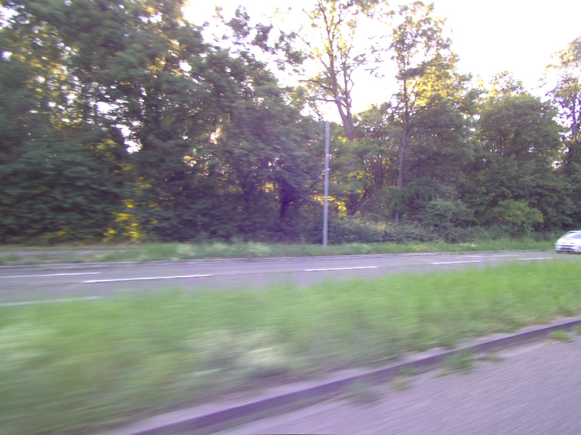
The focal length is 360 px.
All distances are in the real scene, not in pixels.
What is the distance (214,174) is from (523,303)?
654 inches

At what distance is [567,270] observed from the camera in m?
7.39

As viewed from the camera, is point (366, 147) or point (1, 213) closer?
point (1, 213)

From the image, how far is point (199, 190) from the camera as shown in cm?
1880

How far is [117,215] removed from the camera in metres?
17.1

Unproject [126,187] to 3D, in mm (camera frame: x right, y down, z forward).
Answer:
(-7713, -1336, 17016)

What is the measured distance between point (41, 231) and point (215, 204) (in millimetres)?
7916

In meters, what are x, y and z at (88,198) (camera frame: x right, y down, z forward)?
(-9.11, -0.81, 16.33)

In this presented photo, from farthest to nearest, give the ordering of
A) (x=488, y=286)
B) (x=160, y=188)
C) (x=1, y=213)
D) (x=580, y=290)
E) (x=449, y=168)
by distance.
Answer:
(x=449, y=168), (x=160, y=188), (x=1, y=213), (x=580, y=290), (x=488, y=286)

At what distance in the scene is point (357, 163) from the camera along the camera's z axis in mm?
33765

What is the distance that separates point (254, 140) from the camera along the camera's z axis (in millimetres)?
18137

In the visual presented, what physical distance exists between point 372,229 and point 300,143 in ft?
28.4

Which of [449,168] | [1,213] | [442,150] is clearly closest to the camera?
[1,213]

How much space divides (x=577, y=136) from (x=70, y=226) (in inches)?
2089

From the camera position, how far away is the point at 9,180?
1709 cm

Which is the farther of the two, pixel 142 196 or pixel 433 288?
pixel 142 196

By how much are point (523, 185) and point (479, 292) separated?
34.0m

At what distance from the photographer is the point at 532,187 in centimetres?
3340

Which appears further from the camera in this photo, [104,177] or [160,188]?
[160,188]

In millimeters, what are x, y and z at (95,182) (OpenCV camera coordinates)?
(-9006, -1568, 16675)

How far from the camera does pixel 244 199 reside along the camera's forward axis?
20.1 metres

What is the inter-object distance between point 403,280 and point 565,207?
45.0 m

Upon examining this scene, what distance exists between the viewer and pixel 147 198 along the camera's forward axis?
56.6 feet
